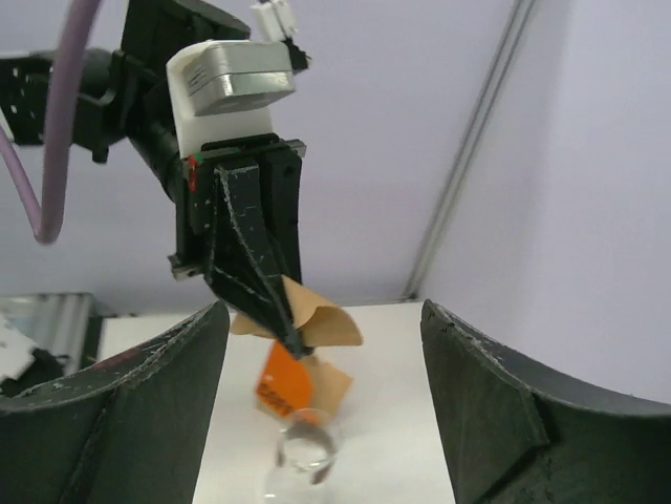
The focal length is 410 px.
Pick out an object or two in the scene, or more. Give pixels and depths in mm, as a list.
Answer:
- packet [283, 386]: 632 mm

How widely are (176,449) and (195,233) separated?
0.164 metres

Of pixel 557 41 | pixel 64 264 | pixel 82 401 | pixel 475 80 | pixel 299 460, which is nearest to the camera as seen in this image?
pixel 82 401

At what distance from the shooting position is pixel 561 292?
2.252 ft

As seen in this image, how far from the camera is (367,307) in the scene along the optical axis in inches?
37.38

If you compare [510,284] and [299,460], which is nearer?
[299,460]

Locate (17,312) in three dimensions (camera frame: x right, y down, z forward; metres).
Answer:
(-0.554, 0.099, 0.707)

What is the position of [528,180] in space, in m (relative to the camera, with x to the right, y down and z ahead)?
(0.354, -0.138, 0.747)

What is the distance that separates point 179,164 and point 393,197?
709mm

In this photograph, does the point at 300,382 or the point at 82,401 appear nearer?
the point at 82,401

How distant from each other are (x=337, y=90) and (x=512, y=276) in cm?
47.4

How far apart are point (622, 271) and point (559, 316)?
13.0 cm

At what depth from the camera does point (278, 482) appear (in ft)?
1.857

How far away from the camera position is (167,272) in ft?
2.676

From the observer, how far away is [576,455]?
0.057 meters

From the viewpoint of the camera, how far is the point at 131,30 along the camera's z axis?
0.828 feet

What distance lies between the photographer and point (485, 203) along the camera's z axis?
2.774 ft

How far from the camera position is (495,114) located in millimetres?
820
